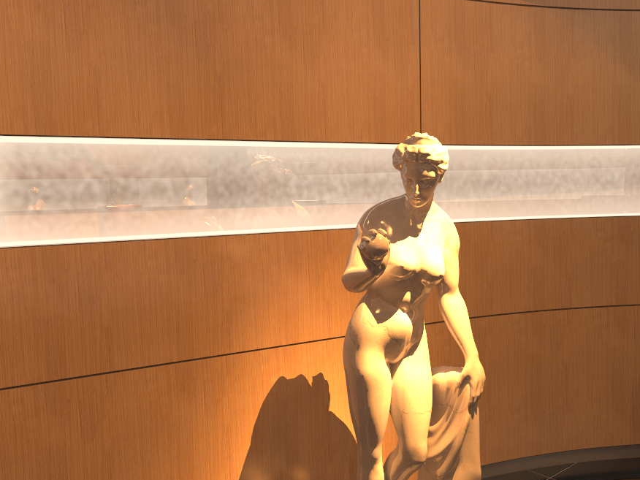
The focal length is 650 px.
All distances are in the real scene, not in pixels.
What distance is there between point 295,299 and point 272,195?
19.2 inches

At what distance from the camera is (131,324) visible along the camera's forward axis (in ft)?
8.50

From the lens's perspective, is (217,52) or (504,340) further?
(504,340)

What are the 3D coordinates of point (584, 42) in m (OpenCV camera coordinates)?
(1.46, -1.09, 3.56)

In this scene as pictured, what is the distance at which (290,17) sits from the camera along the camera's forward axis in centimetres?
286

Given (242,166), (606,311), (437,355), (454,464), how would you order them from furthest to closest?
(606,311) → (437,355) → (242,166) → (454,464)

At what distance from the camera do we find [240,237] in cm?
280

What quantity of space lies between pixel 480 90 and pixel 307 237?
1262 millimetres

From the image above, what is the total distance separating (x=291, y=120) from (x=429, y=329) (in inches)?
50.9

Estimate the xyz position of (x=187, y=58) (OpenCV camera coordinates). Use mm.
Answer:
(-540, -740, 2643)

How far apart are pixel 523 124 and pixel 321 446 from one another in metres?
1.99

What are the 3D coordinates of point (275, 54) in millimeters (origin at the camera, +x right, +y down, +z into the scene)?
(-196, -811, 2833)

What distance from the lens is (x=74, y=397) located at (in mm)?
2500

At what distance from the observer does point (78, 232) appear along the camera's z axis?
2480mm

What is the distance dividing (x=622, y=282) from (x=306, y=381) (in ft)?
6.50

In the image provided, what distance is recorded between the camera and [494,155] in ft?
11.4

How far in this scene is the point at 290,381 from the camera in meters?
2.96

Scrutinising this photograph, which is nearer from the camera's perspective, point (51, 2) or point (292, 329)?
point (51, 2)

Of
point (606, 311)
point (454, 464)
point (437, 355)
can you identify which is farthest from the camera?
point (606, 311)

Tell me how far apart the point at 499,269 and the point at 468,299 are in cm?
25

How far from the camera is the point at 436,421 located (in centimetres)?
263

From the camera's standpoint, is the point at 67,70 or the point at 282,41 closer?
the point at 67,70

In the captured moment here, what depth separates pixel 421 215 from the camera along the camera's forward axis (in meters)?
2.49
